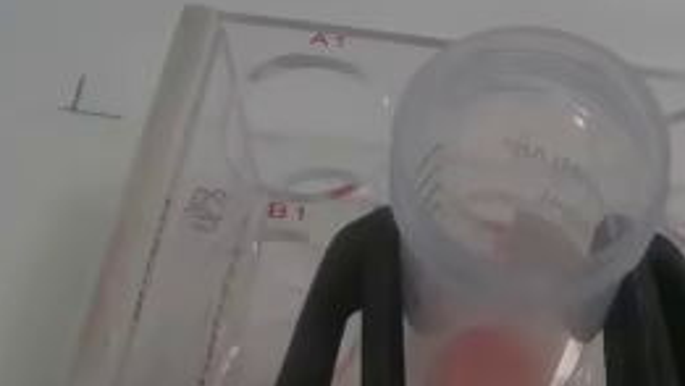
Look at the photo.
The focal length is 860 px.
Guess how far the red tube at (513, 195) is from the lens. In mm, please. 118
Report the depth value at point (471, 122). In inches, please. 4.4
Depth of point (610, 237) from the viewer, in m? 0.107
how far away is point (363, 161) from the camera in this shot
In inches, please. 9.2
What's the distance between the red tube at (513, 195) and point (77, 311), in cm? 13.5
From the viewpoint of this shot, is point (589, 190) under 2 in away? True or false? false
